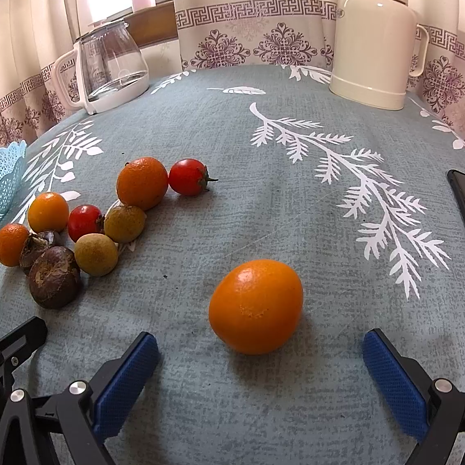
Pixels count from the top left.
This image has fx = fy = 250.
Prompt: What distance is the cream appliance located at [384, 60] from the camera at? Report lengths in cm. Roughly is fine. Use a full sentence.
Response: The cream appliance located at [384, 60] appears at a camera distance of 23 centimetres.

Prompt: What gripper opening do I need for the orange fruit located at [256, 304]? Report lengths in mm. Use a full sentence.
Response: The orange fruit located at [256, 304] is roughly 35 millimetres across.

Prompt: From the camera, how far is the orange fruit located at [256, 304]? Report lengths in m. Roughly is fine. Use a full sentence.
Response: The camera is separated from the orange fruit located at [256, 304] by 0.09 metres.

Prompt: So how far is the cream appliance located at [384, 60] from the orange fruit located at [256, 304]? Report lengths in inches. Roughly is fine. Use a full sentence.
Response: The direct distance between the cream appliance located at [384, 60] and the orange fruit located at [256, 304] works out to 14 inches.

